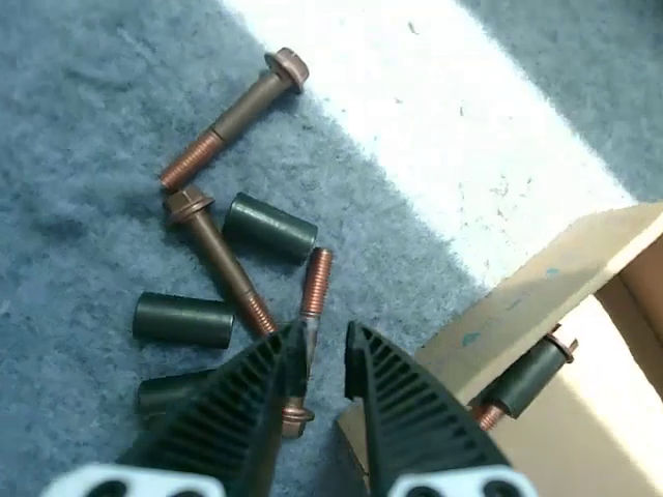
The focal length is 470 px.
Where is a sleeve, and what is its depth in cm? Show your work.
Position in the image: (269, 227)
Edges: (227, 213), (310, 249)
Size in pixels = sqrt((310 - 227)**2 + (249 - 213)**2) = 90 px
Actual size ~ 3.4 cm
Depth = focal length * actual size / size in pixels = 470 * 3.4 / 90 = 17.8 cm
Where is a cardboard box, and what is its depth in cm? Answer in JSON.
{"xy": [518, 299], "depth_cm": 18.9}
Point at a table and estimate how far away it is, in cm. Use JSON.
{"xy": [62, 154], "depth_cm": 17.7}
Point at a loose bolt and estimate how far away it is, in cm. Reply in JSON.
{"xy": [313, 278], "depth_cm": 19.1}
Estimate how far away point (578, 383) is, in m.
0.223
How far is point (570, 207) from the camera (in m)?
0.228
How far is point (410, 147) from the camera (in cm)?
20.9
